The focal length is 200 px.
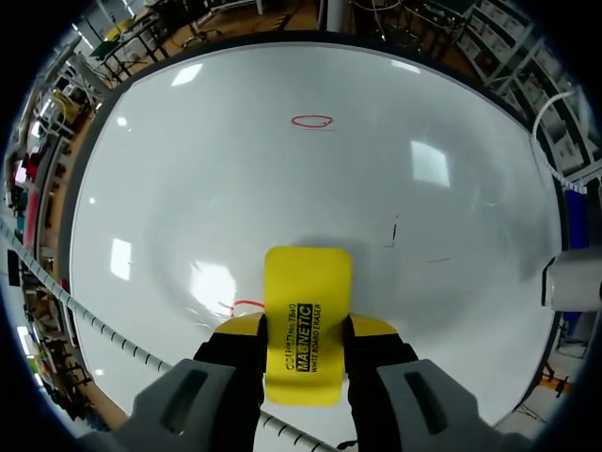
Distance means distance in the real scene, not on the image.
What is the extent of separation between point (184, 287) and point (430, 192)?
0.21m

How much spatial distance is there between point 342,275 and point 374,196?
7.0 cm

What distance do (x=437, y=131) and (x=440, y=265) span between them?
131 millimetres

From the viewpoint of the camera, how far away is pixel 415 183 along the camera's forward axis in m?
0.14

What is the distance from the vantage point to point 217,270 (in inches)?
5.32

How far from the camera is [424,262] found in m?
0.13

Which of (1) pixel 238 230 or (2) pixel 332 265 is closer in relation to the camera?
(2) pixel 332 265

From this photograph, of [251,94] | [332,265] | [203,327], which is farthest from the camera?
[251,94]

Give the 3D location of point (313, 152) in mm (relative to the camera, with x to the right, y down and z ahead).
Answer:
(6, -61, 146)

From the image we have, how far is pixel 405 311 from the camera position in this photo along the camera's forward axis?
127 millimetres

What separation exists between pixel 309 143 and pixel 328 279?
10.6cm

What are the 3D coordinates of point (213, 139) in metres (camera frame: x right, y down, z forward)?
(-0.084, -0.082, 0.152)

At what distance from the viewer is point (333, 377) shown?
91 millimetres

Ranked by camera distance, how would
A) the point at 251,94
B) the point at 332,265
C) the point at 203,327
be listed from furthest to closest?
the point at 251,94 → the point at 203,327 → the point at 332,265

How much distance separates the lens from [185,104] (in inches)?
6.39

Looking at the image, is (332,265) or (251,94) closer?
(332,265)

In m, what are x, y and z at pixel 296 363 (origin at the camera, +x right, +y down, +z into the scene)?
(-0.005, 0.074, 0.092)

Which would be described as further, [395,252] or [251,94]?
[251,94]

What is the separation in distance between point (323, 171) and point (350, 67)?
14.5cm

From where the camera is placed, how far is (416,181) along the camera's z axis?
0.14 meters

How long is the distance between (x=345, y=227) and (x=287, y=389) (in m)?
0.11

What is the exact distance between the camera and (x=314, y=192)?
0.464 feet

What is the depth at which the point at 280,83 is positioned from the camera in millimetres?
160
